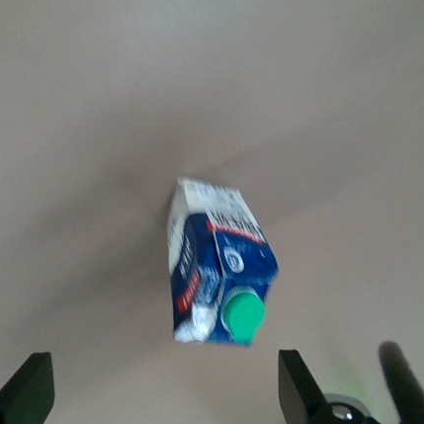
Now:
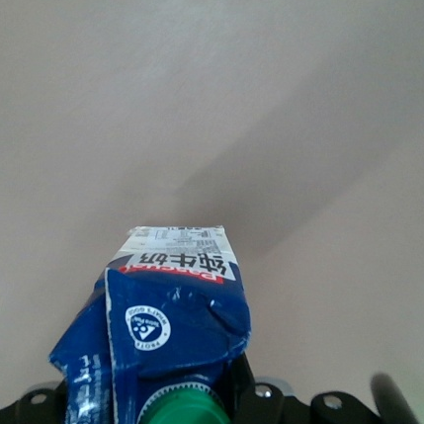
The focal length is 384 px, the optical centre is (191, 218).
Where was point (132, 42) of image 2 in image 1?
[206, 85]
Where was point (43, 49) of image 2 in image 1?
[136, 75]
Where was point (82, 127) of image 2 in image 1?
[152, 140]
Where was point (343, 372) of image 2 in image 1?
[298, 348]
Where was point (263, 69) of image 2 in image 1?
[298, 125]
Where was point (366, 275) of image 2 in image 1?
[332, 284]
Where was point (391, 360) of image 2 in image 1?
[334, 345]
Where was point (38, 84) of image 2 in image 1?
[125, 100]
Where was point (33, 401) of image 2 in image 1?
on the gripper
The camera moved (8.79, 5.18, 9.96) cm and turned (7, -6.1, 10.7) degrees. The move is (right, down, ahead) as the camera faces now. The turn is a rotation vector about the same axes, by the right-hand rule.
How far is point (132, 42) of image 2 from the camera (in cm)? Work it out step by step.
Same point in image 1: (206, 85)
Lens distortion: small
Without the rotation = (206, 85) rotated by (-7, 6.1, -10.7) degrees = (226, 131)
Parallax in x = 226 - 132 = 94 px
Pixels from centre = 226 - 191 = 35 px
Depth = (focal length * move right - pixels from centre * move ahead) / parallax = (384 * 8.79 - 35 * 9.96) / 94 = (3375.36 - 348.6) / 94 = 3026.76 / 94 = 32.2 cm
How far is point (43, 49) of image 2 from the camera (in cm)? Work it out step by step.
Same point in image 1: (136, 75)
Lens distortion: small
Without the rotation = (136, 75) rotated by (-7, 6.1, -10.7) degrees = (158, 136)
Parallax in x = 158 - 43 = 115 px
Pixels from centre = 158 - 191 = -33 px
Depth = (focal length * move right - pixels from centre * move ahead) / parallax = (384 * 8.79 - (-33) * 9.96) / 115 = (3375.36 - (-328.68)) / 115 = 3704.04 / 115 = 32.2 cm
